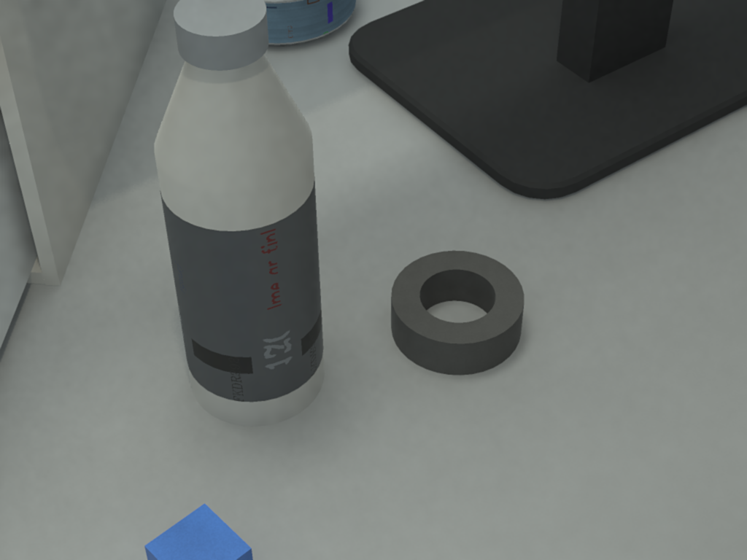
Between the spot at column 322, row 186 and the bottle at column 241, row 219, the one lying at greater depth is the spot at column 322, row 186.
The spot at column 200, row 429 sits 527 mm from the camera.
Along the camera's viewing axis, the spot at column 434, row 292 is 571 mm out.
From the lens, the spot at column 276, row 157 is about 445 mm away.
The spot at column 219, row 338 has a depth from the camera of 494 mm.
